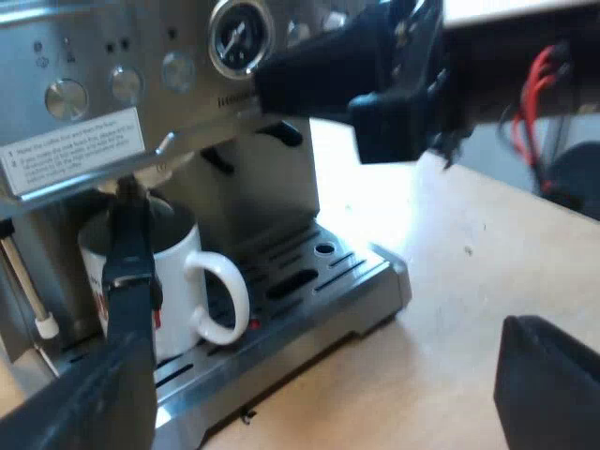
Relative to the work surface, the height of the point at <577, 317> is 0 mm.
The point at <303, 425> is 0 mm above the work surface.
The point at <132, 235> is 198 mm above the work surface.
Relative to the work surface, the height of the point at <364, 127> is 302 mm.
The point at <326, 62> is 300 mm above the work surface.
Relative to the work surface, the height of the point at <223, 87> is 257 mm.
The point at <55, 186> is 233 mm above the work surface.
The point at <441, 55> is 312 mm above the work surface.
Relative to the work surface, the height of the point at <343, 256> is 58 mm.
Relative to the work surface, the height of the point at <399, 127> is 304 mm.
